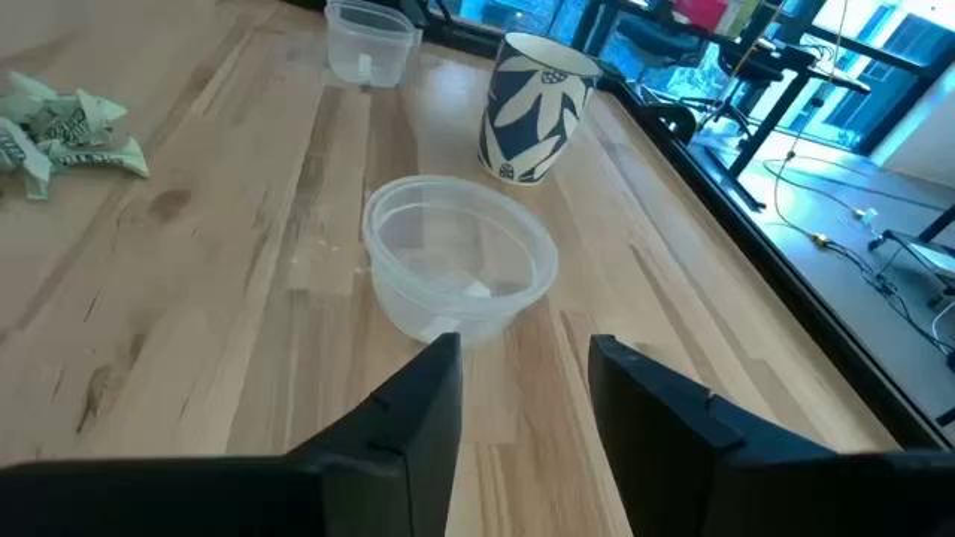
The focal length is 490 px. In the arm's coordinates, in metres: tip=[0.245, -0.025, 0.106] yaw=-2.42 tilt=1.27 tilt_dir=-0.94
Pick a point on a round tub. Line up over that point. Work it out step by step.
Round tub: at (458, 275)
Going straight down, the gripper lands: below the image
Error right in the image ≈ 0.006 m
Error up in the image ≈ 0.170 m
Image right, in the arm's axes = (cos(yaw), sin(yaw)) = (cos(-2.42), sin(-2.42)) = (-0.751, -0.661)
Image up, in the arm's axes = (-sin(yaw), cos(yaw)) = (0.661, -0.751)
Move = error right × image right + error up × image up = 0.006 × (-0.751, -0.661) + 0.170 × (0.661, -0.751) = (0.108, -0.132) m
New position = tip + move = (0.245, -0.025) + (0.108, -0.132) = (0.353, -0.157) m
Distance to move = √(0.108² + (-0.132)²) = 0.171 m
Already lined up (within 0.02 m)? 0.171 ≥ 0.02, so no
